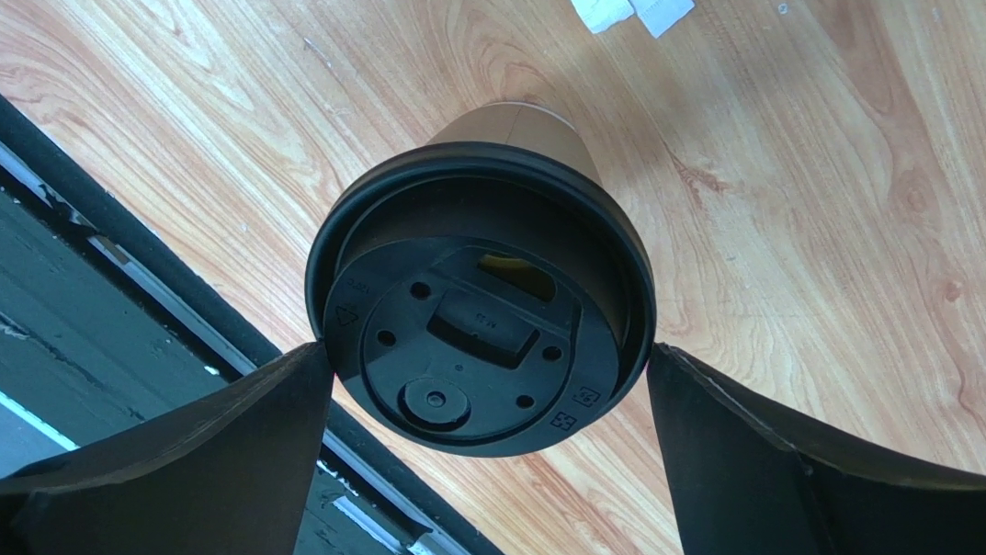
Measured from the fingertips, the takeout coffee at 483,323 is 1.6 cm away.
